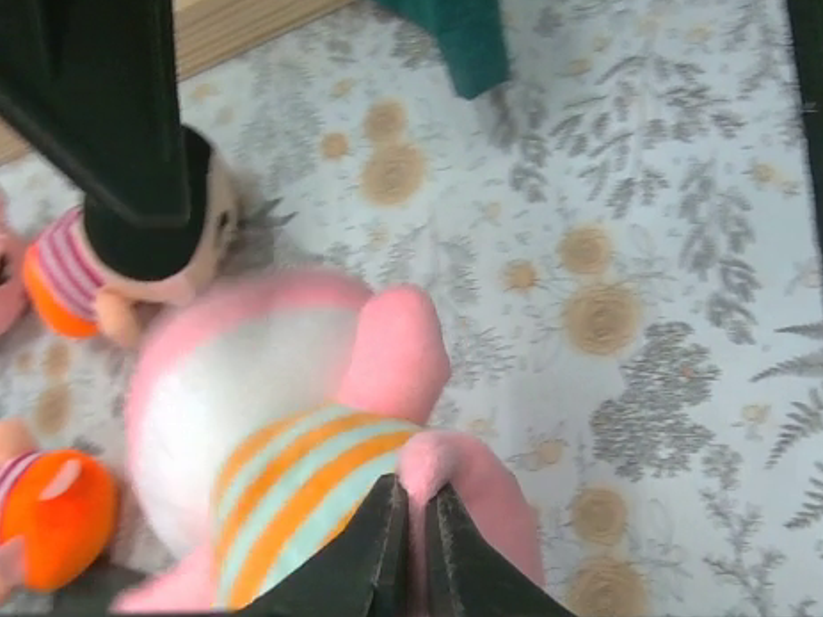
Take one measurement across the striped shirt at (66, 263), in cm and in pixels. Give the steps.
Actual size ≈ 6.7 cm
Opposite edges: (54, 222), (84, 319)
Size in the image = sqrt((84 - 54)^2 + (319 - 222)^2) = 102 px
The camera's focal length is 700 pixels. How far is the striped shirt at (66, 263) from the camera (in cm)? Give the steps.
Distance = focal length * actual size / size in the image = 700 * 6.7 / 102 = 46.0 cm
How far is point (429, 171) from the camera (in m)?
0.442
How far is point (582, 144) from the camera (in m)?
0.405
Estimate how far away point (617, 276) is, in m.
0.380
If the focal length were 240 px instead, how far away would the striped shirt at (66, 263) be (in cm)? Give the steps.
Distance = focal length * actual size / size in the image = 240 * 6.7 / 102 = 15.8 cm
